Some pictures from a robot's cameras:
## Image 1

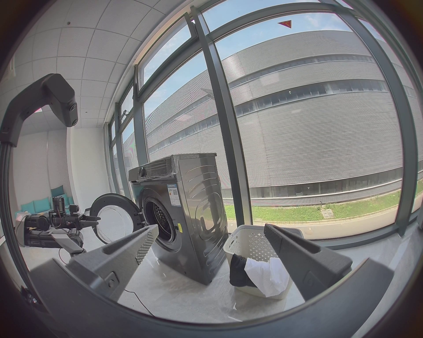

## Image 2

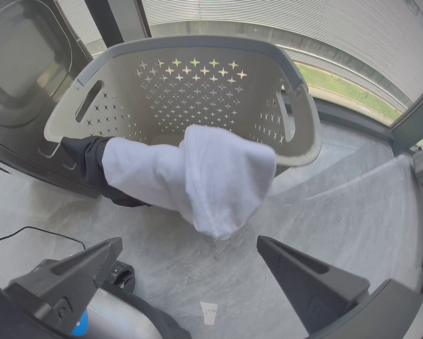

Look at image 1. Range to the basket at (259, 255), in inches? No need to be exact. About 23 in
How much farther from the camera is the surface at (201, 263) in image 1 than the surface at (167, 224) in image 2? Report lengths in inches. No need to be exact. 4 in
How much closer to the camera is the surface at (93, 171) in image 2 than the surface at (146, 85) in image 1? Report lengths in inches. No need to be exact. 50 in
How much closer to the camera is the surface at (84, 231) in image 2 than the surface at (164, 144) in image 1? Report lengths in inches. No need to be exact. 42 in
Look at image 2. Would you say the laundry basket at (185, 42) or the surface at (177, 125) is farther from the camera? The surface at (177, 125)
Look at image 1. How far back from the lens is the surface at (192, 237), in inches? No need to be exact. About 20 in
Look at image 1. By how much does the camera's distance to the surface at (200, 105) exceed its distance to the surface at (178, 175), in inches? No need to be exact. About 21 in
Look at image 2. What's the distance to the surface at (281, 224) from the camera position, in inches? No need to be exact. About 17 in
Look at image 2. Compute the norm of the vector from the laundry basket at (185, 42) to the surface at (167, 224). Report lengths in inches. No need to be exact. About 19 in
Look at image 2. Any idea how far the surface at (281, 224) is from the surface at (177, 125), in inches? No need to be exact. About 18 in
